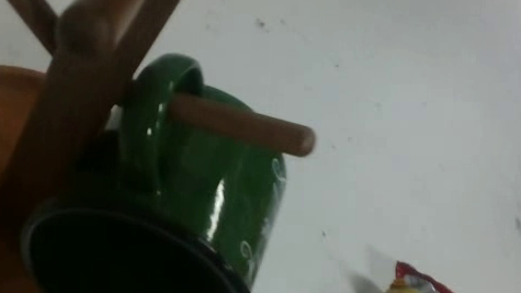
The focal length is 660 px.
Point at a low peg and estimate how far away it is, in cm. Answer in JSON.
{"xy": [252, 127], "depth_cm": 19.8}
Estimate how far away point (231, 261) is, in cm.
22.2
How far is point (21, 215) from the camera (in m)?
0.300
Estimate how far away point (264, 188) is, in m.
0.249
